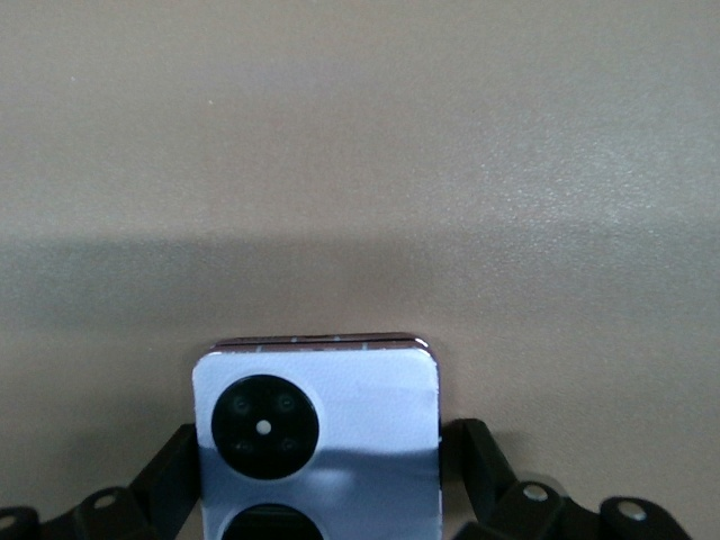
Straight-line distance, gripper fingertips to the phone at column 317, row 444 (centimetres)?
approx. 3.4cm
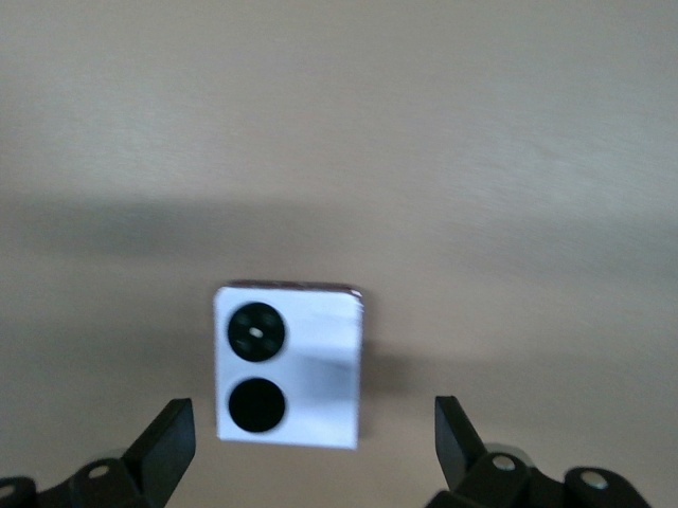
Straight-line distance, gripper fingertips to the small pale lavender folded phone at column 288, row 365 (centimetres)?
approx. 4.9cm
